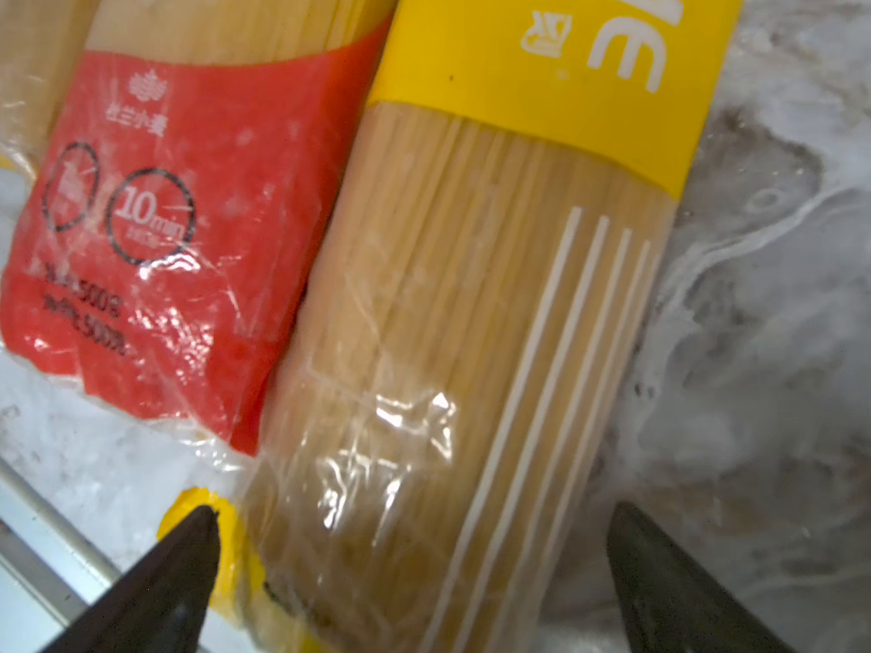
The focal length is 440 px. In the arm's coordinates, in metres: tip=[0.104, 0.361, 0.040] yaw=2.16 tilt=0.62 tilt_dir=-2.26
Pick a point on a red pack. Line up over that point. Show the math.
Red pack: pixel (171, 223)
Spot straight below the gripper: (409, 528)
Gap right in the image ≈ -0.051 m
Gap up in the image ≈ 0.062 m
Image right, in the arm's axes = (cos(yaw), sin(yaw)) = (cos(2.16), sin(2.16)) = (-0.556, 0.831)
Image up, in the arm's axes = (-sin(yaw), cos(yaw)) = (-0.831, -0.556)
Move = gap right × image right + gap up × image up = -0.051 × (-0.556, 0.831) + 0.062 × (-0.831, -0.556) = (-0.023, -0.077) m
Goal = tip + move = (0.104, 0.361) + (-0.023, -0.077) = (0.081, 0.284) m
Distance to move = √((-0.023)² + (-0.077)²) = 0.080 m
Lined up to begin with (within 0.02 m)? 0.080 ≥ 0.02, so no
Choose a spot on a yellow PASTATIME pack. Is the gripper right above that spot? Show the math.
Yellow PASTATIME pack: pixel (569, 10)
Spot straight below the gripper: (409, 528)
Gap right in the image ≈ 0.036 m
Gap up in the image ≈ 0.101 m
Image right, in the arm's axes = (cos(yaw), sin(yaw)) = (cos(2.16), sin(2.16)) = (-0.556, 0.831)
Image up, in the arm's axes = (-sin(yaw), cos(yaw)) = (-0.831, -0.556)
Move = gap right × image right + gap up × image up = 0.036 × (-0.556, 0.831) + 0.101 × (-0.831, -0.556) = (-0.104, -0.026) m
Goal = tip + move = (0.104, 0.361) + (-0.104, -0.026) = (0.000, 0.335) m
Distance to move = √((-0.104)² + (-0.026)²) = 0.107 m
Lined up (within 0.02 m)? 0.107 ≥ 0.02, so no
